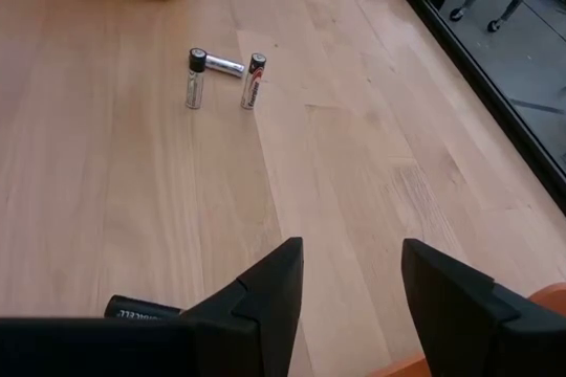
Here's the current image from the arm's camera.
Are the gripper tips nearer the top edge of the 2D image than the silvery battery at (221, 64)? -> no
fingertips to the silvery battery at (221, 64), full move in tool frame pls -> left: 3.5 inches, up: 2.2 inches, forward: 7.2 inches
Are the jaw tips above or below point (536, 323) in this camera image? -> above
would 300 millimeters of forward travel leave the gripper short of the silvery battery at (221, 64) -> no
